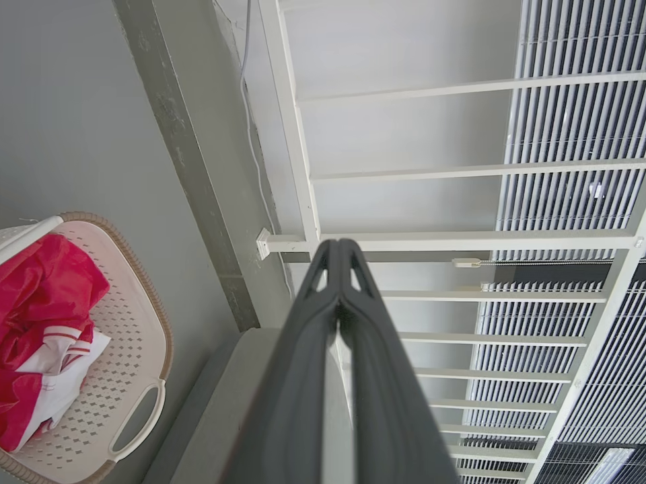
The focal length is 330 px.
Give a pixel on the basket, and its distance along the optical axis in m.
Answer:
(124, 316), 0.485 m

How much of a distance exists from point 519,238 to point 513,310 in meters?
0.33

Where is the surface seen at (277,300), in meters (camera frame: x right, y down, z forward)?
(-0.154, 0.201, 1.136)

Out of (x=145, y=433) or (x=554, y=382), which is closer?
(x=145, y=433)

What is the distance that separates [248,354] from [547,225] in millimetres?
829

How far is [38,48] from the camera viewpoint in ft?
1.42

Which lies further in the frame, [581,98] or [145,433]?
[581,98]

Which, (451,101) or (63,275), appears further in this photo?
(451,101)

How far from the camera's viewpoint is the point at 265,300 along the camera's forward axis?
1026mm

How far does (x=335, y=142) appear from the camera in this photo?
1027 millimetres

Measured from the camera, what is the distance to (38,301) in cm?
38.0

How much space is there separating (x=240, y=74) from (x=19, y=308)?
0.74 metres

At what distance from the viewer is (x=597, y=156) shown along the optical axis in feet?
2.37

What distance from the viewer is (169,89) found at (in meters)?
0.63

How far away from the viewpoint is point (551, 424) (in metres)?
1.17

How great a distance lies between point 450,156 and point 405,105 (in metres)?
0.21

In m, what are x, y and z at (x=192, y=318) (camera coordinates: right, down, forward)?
(-0.307, 0.181, 0.779)

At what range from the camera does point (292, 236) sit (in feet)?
3.22
